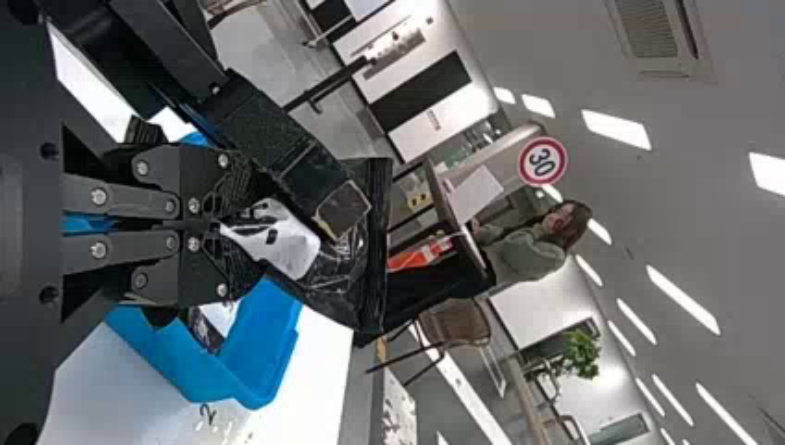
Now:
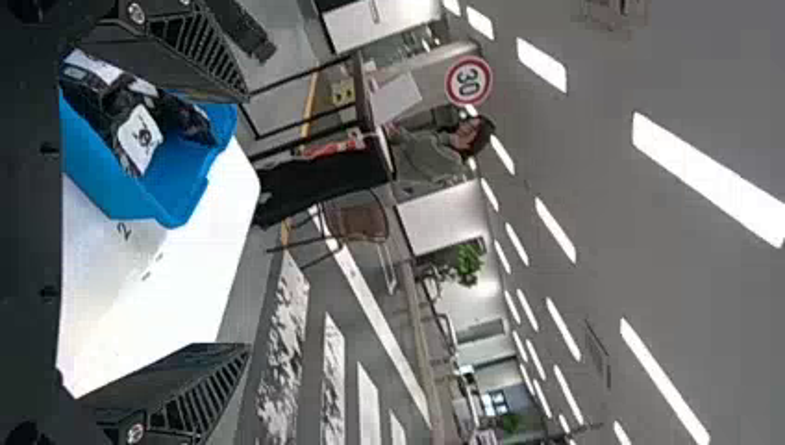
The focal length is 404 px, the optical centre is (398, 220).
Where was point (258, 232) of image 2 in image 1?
[355, 353]
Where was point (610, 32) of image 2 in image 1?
[686, 79]
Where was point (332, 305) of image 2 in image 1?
[442, 418]
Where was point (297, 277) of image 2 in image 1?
[401, 396]
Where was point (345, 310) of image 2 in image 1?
[456, 422]
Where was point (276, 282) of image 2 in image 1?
[381, 407]
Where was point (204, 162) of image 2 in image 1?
[291, 313]
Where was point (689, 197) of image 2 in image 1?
out of view
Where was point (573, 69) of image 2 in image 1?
[652, 126]
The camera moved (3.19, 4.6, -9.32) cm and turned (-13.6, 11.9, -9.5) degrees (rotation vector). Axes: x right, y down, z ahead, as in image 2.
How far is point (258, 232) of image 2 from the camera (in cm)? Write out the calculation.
Match in image 1: (355, 353)
Lens distortion: small
Corrected for the turn = (355, 353) rotated by (13.6, -11.9, 9.5) degrees = (257, 241)
Shift in y = 241 − 232 = 9 px, too small to triangulate
Estimated depth ≈ 256.1 cm
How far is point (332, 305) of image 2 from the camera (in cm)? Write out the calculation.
Match in image 1: (442, 418)
Lens distortion: small
Corrected for the turn = (442, 418) rotated by (13.6, -11.9, 9.5) degrees = (334, 308)
Shift in y = 308 − 305 = 3 px, too small to triangulate
Estimated depth ≈ 348.8 cm
